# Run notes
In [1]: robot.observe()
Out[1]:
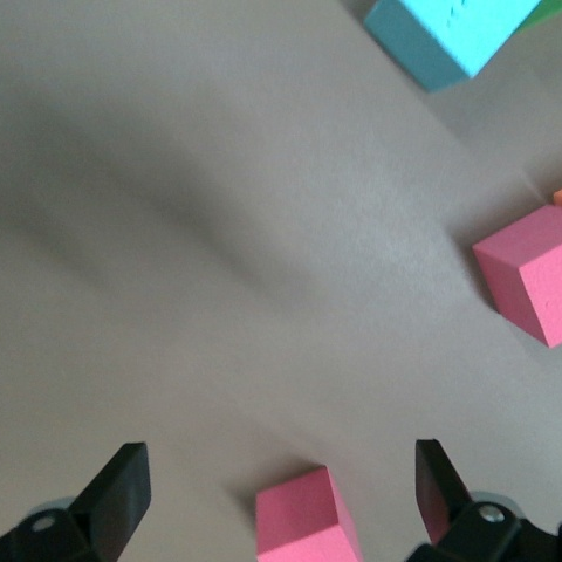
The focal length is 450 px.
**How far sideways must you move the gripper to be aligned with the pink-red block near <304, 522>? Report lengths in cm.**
0.6 to the right

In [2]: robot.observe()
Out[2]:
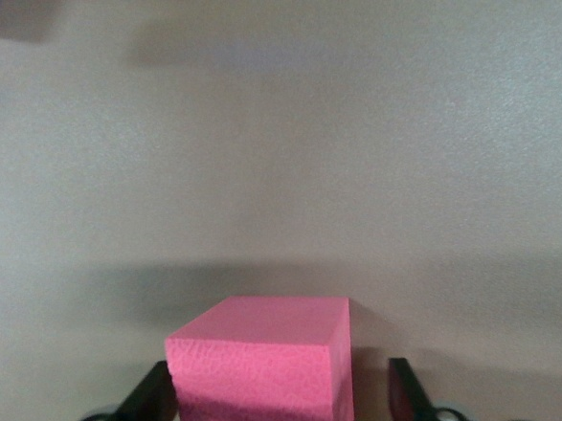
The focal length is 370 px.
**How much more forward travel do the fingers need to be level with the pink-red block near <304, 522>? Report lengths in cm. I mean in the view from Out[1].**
12.5

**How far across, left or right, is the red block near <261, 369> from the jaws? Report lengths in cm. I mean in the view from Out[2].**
0.5 to the left

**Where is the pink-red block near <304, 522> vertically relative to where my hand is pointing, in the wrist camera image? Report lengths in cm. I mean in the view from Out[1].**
11.6 down

